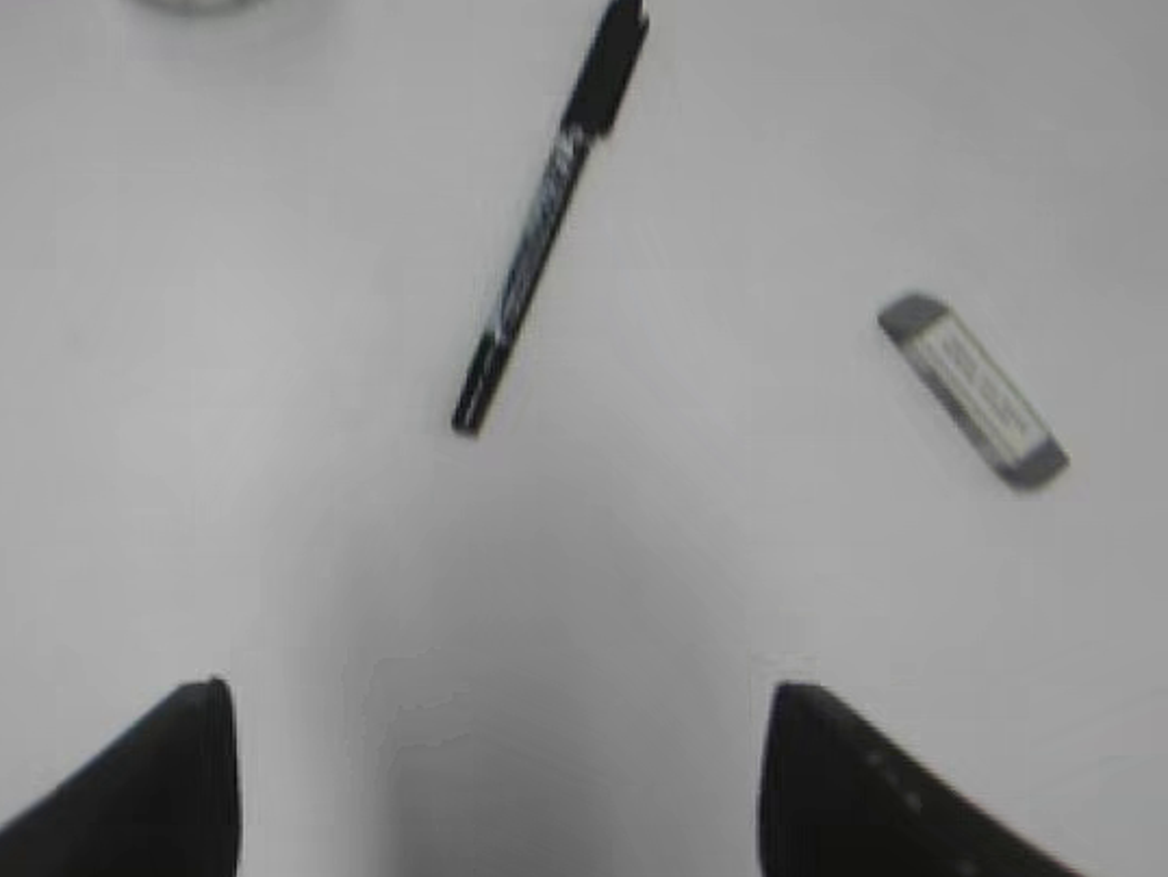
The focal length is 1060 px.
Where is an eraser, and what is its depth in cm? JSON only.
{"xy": [973, 387], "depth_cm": 29.6}
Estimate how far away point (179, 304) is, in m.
0.292
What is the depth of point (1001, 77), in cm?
31.5
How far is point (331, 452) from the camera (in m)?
0.292
